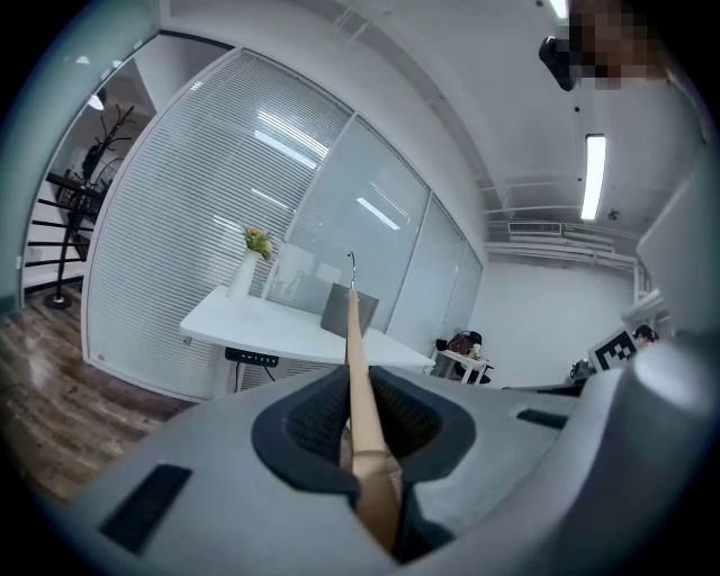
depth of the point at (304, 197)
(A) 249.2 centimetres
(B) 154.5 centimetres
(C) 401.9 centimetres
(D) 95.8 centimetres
D
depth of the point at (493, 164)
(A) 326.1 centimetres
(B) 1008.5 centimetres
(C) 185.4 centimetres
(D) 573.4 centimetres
C
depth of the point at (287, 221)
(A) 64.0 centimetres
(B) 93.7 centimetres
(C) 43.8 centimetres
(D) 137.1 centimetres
B
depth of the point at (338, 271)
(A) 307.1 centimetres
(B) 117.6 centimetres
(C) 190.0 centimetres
B
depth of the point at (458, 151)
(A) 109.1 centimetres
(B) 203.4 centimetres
B
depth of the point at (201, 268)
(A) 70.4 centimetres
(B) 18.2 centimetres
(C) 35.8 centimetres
A
